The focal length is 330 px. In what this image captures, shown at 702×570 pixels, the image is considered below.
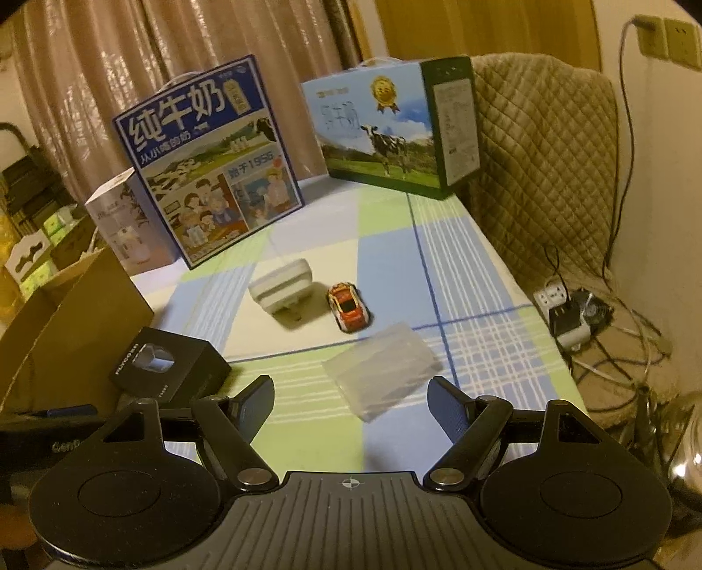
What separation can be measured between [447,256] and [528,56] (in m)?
0.492

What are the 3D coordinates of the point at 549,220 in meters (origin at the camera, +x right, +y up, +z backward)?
(0.440, 0.185, -0.621)

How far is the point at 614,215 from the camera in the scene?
59.4 cm

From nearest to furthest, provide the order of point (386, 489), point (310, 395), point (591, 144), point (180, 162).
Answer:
point (386, 489), point (310, 395), point (180, 162), point (591, 144)

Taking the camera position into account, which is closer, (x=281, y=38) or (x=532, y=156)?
(x=532, y=156)

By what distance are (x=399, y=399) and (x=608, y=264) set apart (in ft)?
2.525

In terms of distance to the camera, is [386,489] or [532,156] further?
[532,156]

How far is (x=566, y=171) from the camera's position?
552 mm

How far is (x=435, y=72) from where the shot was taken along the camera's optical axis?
0.334m

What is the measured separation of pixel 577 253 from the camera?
0.660 metres

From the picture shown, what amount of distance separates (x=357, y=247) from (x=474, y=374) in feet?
0.751

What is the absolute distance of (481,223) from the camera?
62.4cm

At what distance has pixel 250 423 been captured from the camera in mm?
106

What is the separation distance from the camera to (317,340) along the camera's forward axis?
0.311 meters

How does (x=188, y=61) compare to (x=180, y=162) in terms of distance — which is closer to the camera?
(x=180, y=162)

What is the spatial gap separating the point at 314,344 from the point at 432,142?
301 mm

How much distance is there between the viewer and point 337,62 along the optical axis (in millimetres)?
1071

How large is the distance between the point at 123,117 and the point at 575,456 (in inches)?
21.06

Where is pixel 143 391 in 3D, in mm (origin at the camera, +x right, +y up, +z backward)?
(-194, -83, -255)

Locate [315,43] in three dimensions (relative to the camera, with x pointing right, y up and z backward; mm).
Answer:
(-146, 1058, -1019)

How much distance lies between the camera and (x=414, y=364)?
26.3cm

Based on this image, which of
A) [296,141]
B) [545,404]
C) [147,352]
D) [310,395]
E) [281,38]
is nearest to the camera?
[545,404]

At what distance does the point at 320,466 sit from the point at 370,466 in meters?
0.036
